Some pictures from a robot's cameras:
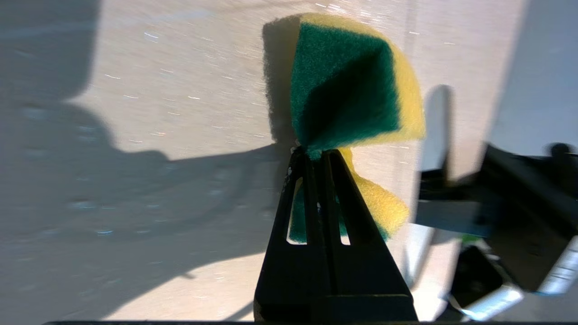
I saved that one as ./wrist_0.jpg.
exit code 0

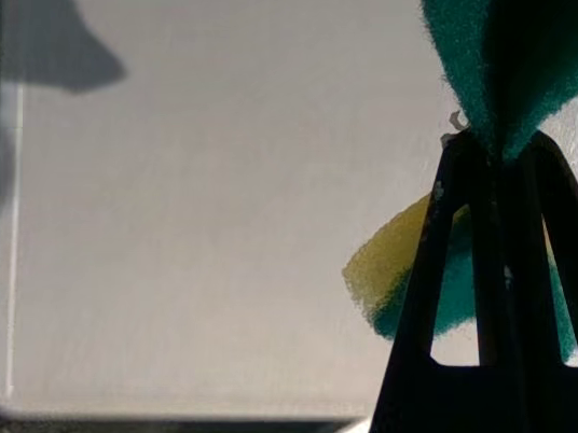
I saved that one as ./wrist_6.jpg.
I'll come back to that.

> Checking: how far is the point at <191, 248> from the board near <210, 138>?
~52 mm
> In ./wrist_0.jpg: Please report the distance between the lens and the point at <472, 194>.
The point at <472, 194> sits about 182 mm away.
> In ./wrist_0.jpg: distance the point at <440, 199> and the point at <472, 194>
It comes to 20 mm.
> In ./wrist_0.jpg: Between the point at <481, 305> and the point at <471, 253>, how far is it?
Roughly 39 mm in a straight line.
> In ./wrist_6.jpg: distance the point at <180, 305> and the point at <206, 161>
Around 68 mm, point to point.
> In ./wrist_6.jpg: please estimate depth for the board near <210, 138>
Its depth is about 337 mm.
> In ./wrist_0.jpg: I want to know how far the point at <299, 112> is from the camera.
About 135 mm.
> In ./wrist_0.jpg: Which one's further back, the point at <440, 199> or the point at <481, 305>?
The point at <481, 305> lies farther out.
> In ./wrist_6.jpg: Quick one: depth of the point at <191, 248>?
Approximately 343 mm.
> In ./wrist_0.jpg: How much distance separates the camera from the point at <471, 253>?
Somewhere near 237 mm.
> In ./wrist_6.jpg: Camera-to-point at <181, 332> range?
Somewhere near 348 mm.
